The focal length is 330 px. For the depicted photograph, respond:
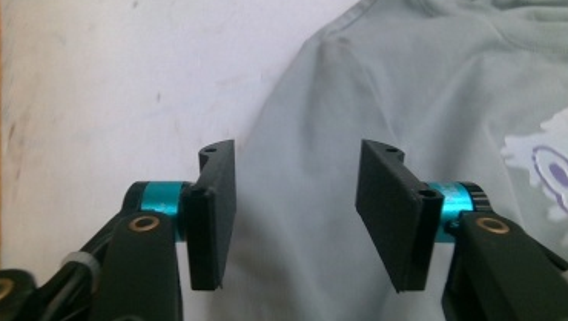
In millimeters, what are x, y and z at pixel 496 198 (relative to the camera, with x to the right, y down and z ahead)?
(106, 19, 171)

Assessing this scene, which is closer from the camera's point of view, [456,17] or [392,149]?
[392,149]

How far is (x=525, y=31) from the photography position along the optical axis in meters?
0.238

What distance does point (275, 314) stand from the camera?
0.472ft

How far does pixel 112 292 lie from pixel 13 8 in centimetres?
30.6

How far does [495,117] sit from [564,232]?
68mm

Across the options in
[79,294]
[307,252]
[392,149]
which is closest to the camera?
[79,294]

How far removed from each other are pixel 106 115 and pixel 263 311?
0.478 ft

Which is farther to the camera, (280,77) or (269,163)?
(280,77)

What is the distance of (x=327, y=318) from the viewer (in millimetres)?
143

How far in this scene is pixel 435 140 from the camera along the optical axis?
0.625 feet

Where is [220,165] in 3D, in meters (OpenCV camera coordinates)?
(-0.018, 0.001, 0.094)

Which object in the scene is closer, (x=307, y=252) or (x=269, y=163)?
(x=307, y=252)

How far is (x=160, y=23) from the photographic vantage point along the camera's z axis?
0.791 feet

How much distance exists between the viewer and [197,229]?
0.079 metres

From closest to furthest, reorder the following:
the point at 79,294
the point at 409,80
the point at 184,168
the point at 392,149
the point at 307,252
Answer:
the point at 79,294
the point at 392,149
the point at 307,252
the point at 184,168
the point at 409,80

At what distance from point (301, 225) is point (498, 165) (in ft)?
0.360

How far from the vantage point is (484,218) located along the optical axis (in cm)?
7.5

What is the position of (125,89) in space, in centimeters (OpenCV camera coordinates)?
(-10.2, -4.5, 20.8)

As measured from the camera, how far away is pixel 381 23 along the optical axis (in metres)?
0.237

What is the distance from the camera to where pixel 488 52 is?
22.4 cm

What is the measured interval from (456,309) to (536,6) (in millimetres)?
270

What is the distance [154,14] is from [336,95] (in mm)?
154
